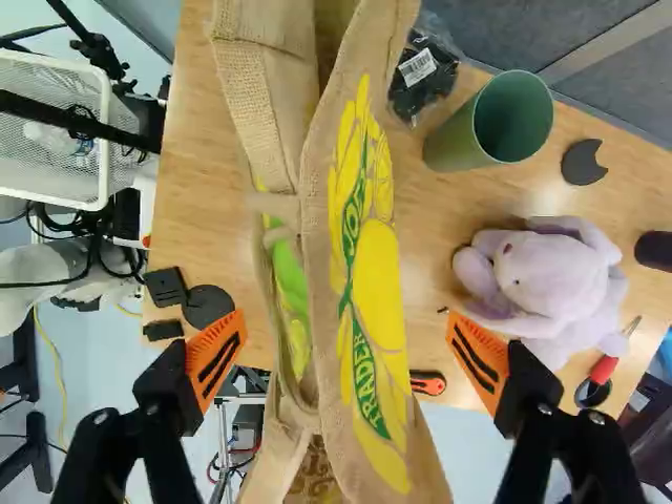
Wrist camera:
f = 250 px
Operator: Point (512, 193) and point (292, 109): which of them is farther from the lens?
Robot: point (512, 193)
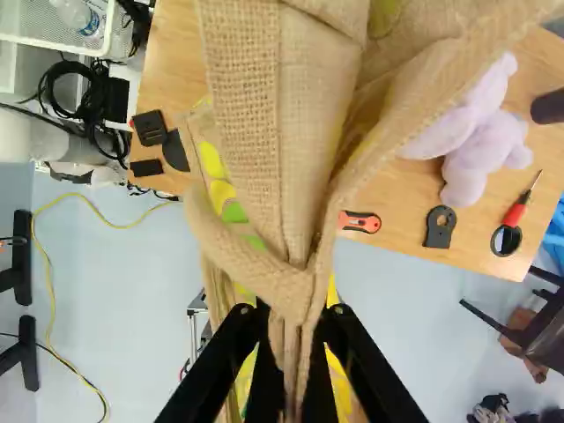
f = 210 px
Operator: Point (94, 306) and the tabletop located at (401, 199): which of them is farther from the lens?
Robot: point (94, 306)
